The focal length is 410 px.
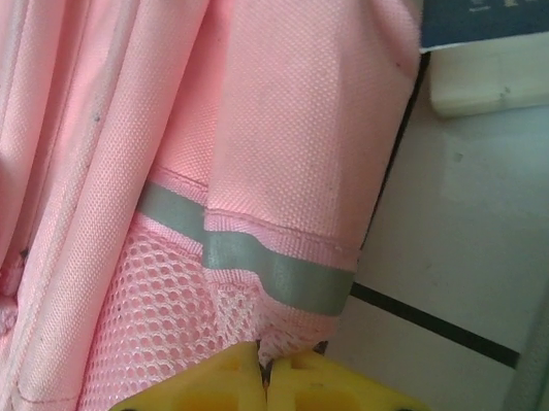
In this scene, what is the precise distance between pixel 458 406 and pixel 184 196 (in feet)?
0.29

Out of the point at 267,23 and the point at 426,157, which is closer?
the point at 267,23

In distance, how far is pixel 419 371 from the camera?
0.349 feet

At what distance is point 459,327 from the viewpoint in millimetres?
103

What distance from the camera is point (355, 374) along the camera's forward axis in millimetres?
74

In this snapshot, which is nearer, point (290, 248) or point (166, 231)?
point (290, 248)

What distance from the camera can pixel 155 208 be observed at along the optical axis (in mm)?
115

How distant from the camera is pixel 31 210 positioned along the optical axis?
0.479 ft

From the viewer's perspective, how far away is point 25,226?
147 millimetres

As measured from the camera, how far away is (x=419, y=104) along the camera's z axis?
0.12 m

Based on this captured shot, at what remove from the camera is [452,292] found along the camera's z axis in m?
0.10

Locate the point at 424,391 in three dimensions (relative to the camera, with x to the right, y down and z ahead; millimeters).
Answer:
(39, 48, 105)

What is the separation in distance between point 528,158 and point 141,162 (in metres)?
0.10

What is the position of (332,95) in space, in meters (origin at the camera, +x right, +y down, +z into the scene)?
(0.011, -0.021, 0.080)

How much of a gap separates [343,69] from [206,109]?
0.152ft

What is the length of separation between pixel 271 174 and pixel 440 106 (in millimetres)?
58

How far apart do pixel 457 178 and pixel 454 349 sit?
0.144ft

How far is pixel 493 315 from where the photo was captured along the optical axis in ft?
0.33

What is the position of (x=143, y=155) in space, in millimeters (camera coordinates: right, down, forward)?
(-35, -14, 110)

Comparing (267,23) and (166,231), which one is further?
(166,231)
